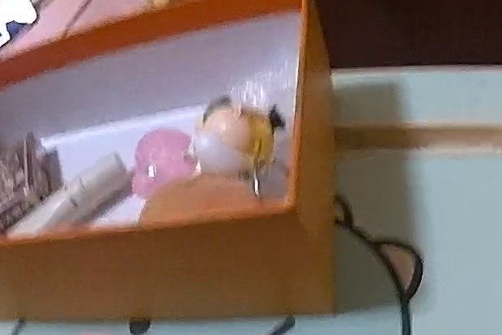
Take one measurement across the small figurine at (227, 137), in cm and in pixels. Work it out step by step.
Physical size ≈ 3.4 cm
Edges: (197, 126), (274, 155)
Apparent size = √((274 - 197)² + (155 - 126)²) = 82 px
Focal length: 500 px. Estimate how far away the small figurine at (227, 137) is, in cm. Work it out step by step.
Distance = focal length · physical size / apparent size = 500 · 3.4 / 82 = 20.7 cm
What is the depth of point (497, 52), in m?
0.720
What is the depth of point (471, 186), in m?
0.194
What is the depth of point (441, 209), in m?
0.191
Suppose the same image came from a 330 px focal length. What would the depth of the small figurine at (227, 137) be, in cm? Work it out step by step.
Distance = focal length · physical size / apparent size = 330 · 3.4 / 82 = 13.7 cm
